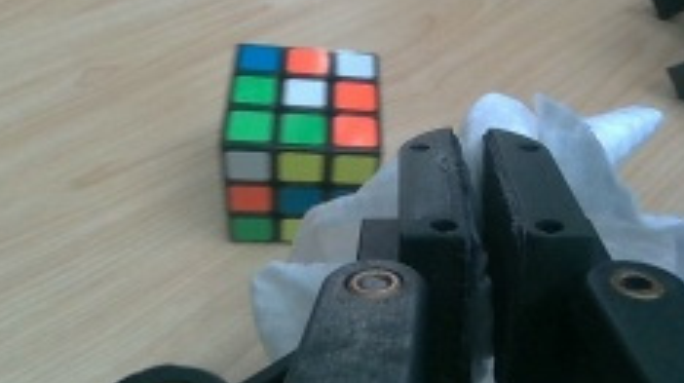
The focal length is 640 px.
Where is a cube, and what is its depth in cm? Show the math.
Pixel: (302, 127)
Edge pixels: (223, 143), (381, 143)
Apparent span = 381 - 223 = 158 px
Real span ≈ 5.4 cm
Depth = focal length * real span / apparent span = 640 * 5.4 / 158 = 21.9 cm
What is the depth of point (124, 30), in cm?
32.8
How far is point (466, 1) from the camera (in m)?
0.39
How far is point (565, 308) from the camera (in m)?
0.08
